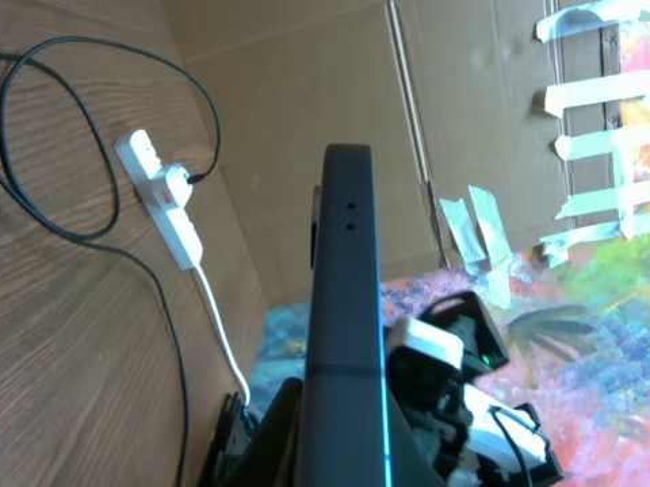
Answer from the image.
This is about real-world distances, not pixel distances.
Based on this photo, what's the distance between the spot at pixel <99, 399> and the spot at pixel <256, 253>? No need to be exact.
Approximately 67 centimetres.
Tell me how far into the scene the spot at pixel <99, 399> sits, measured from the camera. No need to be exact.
Approximately 41 centimetres.
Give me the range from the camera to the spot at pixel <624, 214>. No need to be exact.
Approximately 105 centimetres.
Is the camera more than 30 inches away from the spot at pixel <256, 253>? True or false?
true
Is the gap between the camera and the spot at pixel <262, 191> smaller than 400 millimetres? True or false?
false
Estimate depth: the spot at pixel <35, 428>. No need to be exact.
Roughly 33 centimetres from the viewpoint.
